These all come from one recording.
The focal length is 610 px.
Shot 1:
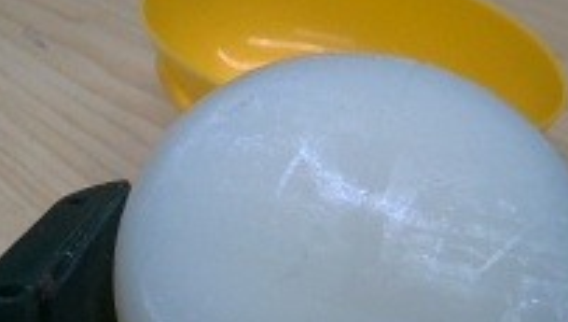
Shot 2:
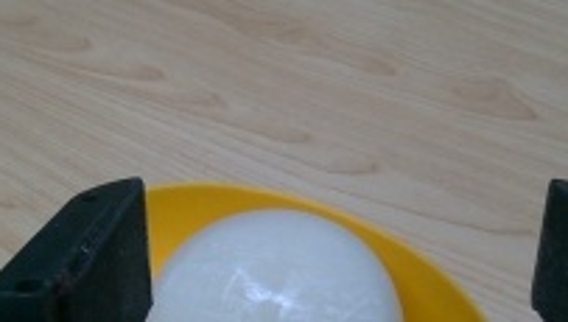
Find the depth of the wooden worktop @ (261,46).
About 313 millimeters
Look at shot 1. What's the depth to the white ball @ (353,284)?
About 72 millimeters
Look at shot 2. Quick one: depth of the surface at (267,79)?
About 295 millimeters
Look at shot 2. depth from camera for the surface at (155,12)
About 337 millimeters
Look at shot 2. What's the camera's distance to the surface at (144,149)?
About 269 millimeters
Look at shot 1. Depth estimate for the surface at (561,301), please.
About 73 millimeters
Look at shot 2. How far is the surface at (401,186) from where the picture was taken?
About 247 millimeters
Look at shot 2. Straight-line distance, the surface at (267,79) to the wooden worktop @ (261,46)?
About 26 millimeters
